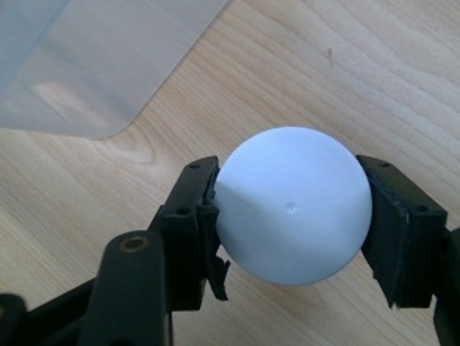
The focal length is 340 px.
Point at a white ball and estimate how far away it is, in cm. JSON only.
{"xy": [293, 190], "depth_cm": 8.6}
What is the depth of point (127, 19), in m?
0.179
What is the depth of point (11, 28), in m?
0.089
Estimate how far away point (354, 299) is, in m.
0.168
